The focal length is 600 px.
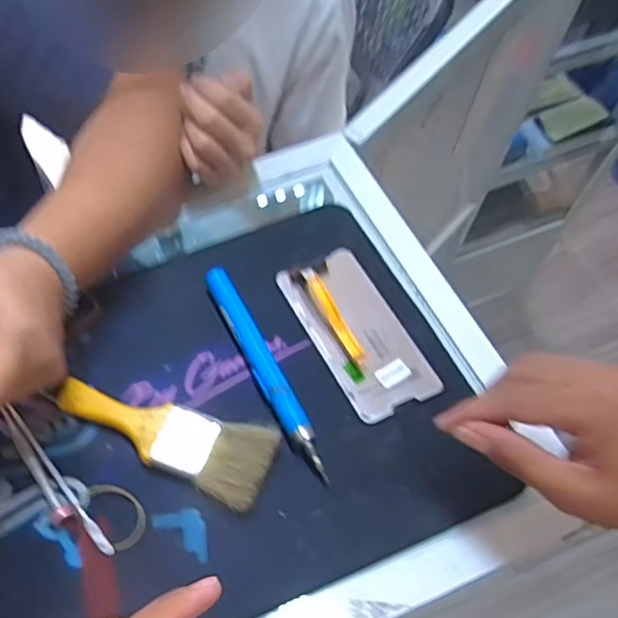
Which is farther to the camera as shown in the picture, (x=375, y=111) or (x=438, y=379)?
(x=375, y=111)

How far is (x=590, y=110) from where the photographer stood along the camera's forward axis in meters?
1.40

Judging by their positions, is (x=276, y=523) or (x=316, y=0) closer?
(x=276, y=523)

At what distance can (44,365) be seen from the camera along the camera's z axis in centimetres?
34.8

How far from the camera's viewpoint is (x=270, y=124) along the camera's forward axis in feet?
2.13

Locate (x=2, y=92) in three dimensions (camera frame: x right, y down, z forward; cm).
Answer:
(-25.5, -17.2, 51.2)

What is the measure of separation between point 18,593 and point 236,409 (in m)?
0.20

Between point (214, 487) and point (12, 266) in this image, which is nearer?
point (12, 266)

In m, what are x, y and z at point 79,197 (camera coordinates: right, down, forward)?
(-0.167, -0.076, 0.437)

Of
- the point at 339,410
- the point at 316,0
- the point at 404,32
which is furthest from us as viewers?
the point at 404,32

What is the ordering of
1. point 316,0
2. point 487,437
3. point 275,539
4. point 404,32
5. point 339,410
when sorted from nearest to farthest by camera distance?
1. point 487,437
2. point 275,539
3. point 339,410
4. point 316,0
5. point 404,32

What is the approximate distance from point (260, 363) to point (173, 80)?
24.3cm

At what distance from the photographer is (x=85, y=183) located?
1.440 ft

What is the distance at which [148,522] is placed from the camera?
0.38 m

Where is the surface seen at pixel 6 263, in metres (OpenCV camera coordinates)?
(-0.184, -0.026, 0.354)

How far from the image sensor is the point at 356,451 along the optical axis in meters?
0.43

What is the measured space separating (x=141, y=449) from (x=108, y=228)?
0.542 feet

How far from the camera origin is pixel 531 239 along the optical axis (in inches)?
65.52

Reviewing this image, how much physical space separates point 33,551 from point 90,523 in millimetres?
44

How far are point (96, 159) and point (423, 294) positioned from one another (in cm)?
27.4

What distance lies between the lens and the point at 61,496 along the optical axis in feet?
1.24

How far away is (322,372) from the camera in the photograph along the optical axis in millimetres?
467

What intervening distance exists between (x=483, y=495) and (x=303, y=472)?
5.00 inches
